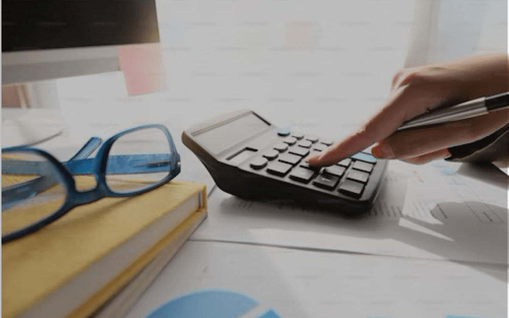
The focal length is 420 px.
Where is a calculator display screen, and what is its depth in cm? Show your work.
Location: (230, 132)
Endpoints: (200, 143), (264, 121)
Size in pixels = √((264 - 200)² + (143 - 121)²) = 68 px
Real size ≈ 5.6 cm
Depth = focal length · real size / size in pixels = 420 · 5.6 / 68 = 34.6 cm
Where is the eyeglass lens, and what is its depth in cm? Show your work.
Location: (138, 160)
Endpoints: (109, 187), (166, 135)
Size in pixels = √((166 - 109)² + (187 - 135)²) = 77 px
Real size ≈ 5.2 cm
Depth = focal length · real size / size in pixels = 420 · 5.2 / 77 = 28.4 cm
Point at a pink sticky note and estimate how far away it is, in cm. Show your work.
Location: (142, 68)
Endpoints: (132, 45), (152, 91)
Size in pixels = √((152 - 132)² + (91 - 45)²) = 50 px
Real size ≈ 6.4 cm
Depth = focal length · real size / size in pixels = 420 · 6.4 / 50 = 53.8 cm
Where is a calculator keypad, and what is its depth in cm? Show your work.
Location: (316, 176)
Endpoints: (262, 153), (369, 178)
Size in pixels = √((369 - 262)² + (178 - 153)²) = 110 px
Real size ≈ 8.2 cm
Depth = focal length · real size / size in pixels = 420 · 8.2 / 110 = 31.3 cm
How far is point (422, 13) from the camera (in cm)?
55.1
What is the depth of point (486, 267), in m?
0.240
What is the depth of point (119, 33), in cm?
33.6
